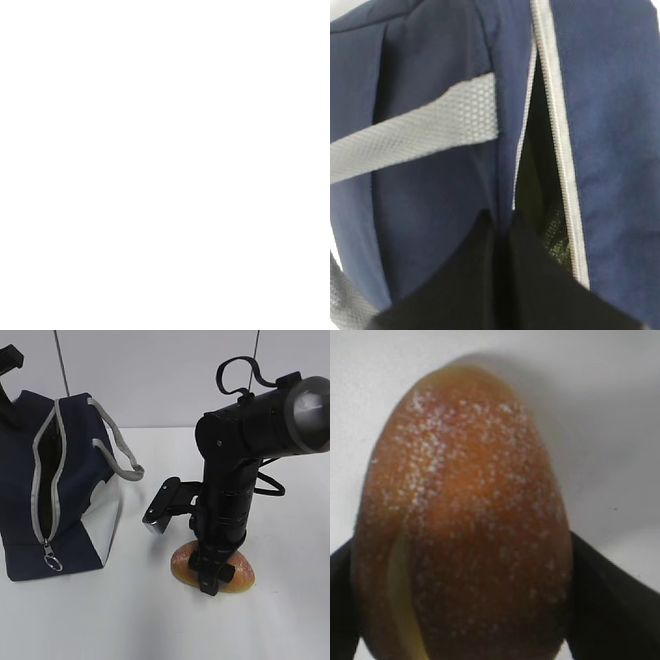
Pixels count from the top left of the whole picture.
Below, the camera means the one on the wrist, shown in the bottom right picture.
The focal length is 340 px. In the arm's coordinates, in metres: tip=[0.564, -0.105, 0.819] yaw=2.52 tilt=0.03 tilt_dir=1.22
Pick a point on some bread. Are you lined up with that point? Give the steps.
Bread: at (463, 502)
Where the gripper would land: (461, 552)
Gap right in the image ≈ -0.001 m
Gap up in the image ≈ 0.036 m
Image right, in the arm's axes = (cos(yaw), sin(yaw)) = (cos(2.52), sin(2.52)) = (-0.813, 0.582)
Image up, in the arm's axes = (-sin(yaw), cos(yaw)) = (-0.582, -0.813)
Move = gap right * image right + gap up * image up = -0.001 * (-0.813, 0.582) + 0.036 * (-0.582, -0.813) = (-0.020, -0.030) m
Target = tip + move = (0.564, -0.105) + (-0.020, -0.030) = (0.544, -0.135) m
Length of the move = sqrt((-0.020)^2 + (-0.030)^2) = 0.036 m
Lined up (within 0.02 m)? 0.036 >= 0.02, so no
